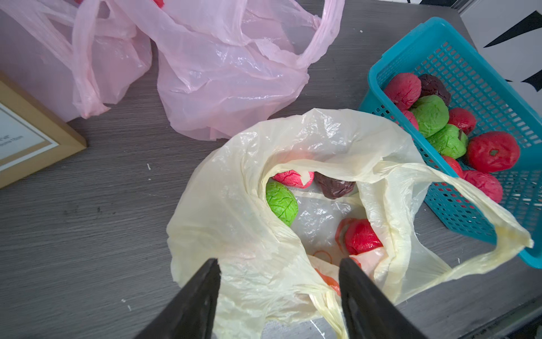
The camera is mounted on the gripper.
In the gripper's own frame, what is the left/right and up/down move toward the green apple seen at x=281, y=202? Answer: Right 0.9 cm / down 5.6 cm.
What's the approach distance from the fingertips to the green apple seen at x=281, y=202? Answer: 12.6 cm.
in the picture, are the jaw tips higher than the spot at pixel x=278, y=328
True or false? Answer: True.
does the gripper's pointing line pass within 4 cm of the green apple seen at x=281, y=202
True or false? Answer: False.
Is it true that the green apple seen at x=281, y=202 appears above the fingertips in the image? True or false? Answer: True.
